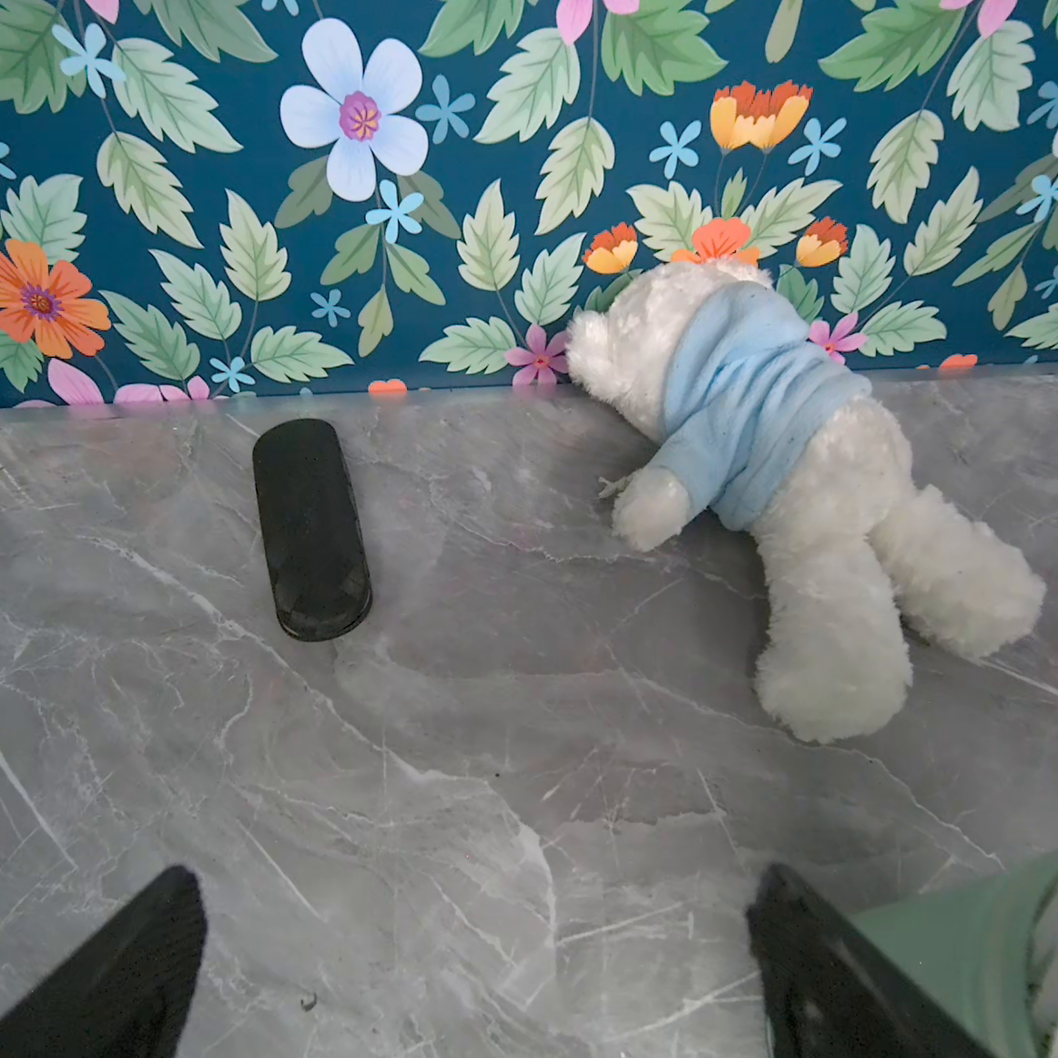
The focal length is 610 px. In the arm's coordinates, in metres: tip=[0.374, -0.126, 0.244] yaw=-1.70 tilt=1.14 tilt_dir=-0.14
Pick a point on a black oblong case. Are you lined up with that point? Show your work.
Black oblong case: at (313, 530)
Going straight down, the gripper lands at: (475, 1010)
Gap right in the picture ~ -0.104 m
Gap up in the picture ~ 0.227 m
Picture right, in the arm's axes = (cos(yaw), sin(yaw)) = (cos(-1.70), sin(-1.70)) = (-0.129, -0.992)
Picture up, in the arm's axes = (-sin(yaw), cos(yaw)) = (0.992, -0.129)
Move = gap right * picture right + gap up * picture up = -0.104 * (-0.129, -0.992) + 0.227 * (0.992, -0.129) = (0.239, 0.074) m
New position = tip + move = (0.374, -0.126) + (0.239, 0.074) = (0.613, -0.052) m
Distance to move = sqrt(0.239**2 + 0.074**2) = 0.250 m
Lined up (within 0.02 m)? 0.250 >= 0.02, so no
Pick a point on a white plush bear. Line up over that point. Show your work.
White plush bear: at (787, 480)
Going straight down, the gripper lands at: (475, 1010)
Gap right in the picture ~ 0.170 m
Gap up in the picture ~ 0.220 m
Picture right, in the arm's axes = (cos(yaw), sin(yaw)) = (cos(-1.70), sin(-1.70)) = (-0.129, -0.992)
Picture up, in the arm's axes = (-sin(yaw), cos(yaw)) = (0.992, -0.129)
Move = gap right * picture right + gap up * picture up = 0.170 * (-0.129, -0.992) + 0.220 * (0.992, -0.129) = (0.196, -0.197) m
New position = tip + move = (0.374, -0.126) + (0.196, -0.197) = (0.570, -0.323) m
Distance to move = sqrt(0.196**2 + (-0.197)**2) = 0.278 m
Lined up before the move (within 0.02 m)? 0.278 >= 0.02, so no
